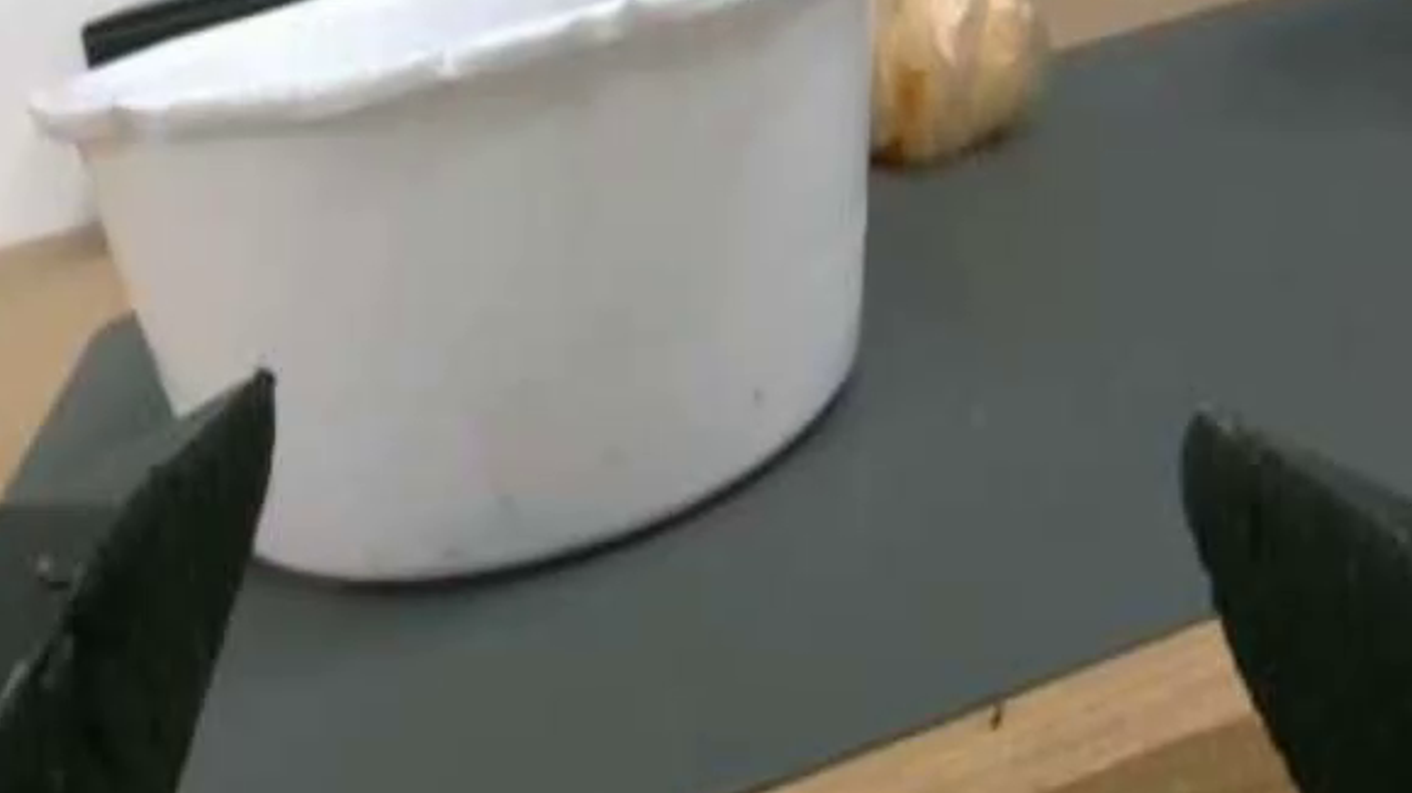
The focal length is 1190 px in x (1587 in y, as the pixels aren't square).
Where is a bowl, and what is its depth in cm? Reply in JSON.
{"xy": [512, 256], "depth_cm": 23.7}
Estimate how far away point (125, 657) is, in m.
0.098
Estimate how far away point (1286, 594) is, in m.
0.108
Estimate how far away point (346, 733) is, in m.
0.243
